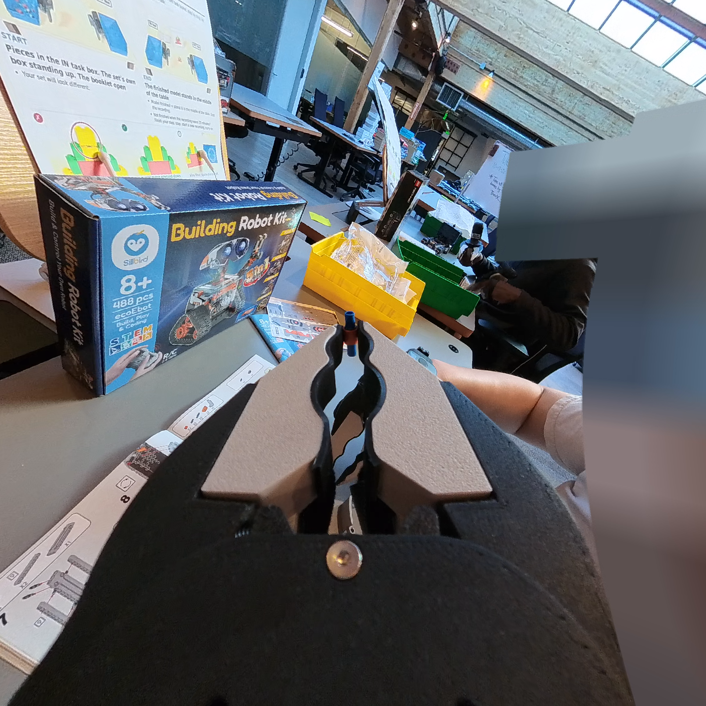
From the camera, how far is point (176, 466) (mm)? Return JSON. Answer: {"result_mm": 70}
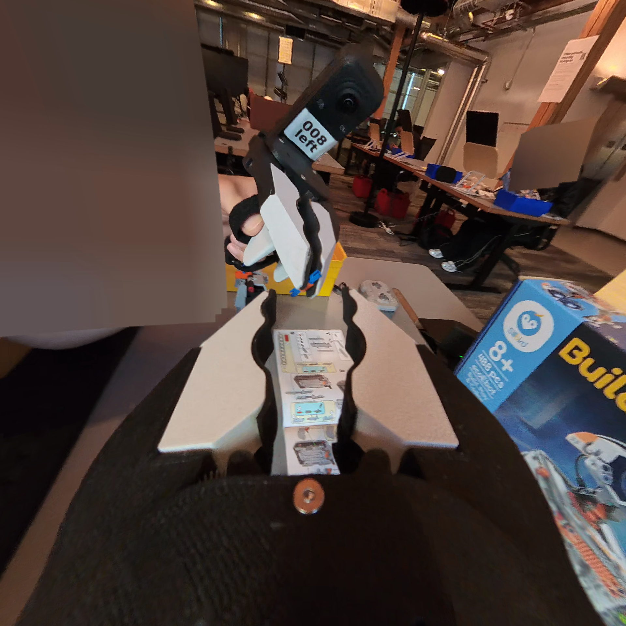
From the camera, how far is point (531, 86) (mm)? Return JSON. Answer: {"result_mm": 4623}
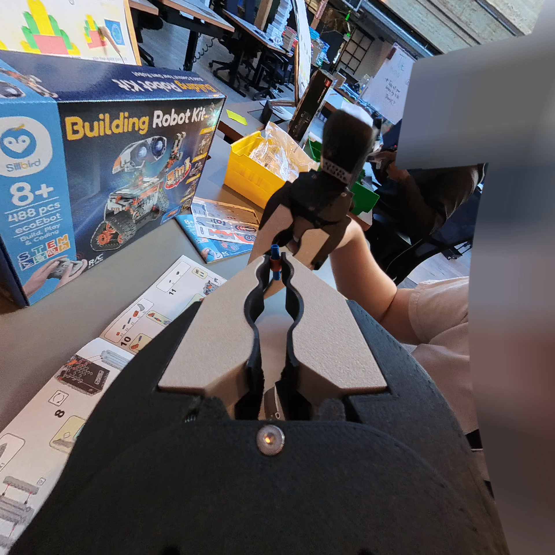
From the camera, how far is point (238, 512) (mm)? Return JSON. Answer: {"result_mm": 41}
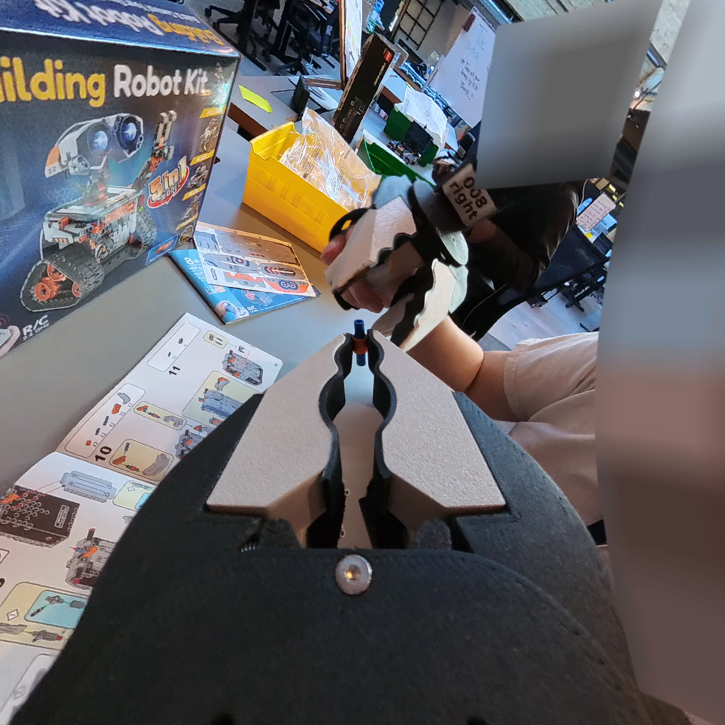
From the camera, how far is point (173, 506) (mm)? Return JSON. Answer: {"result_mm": 65}
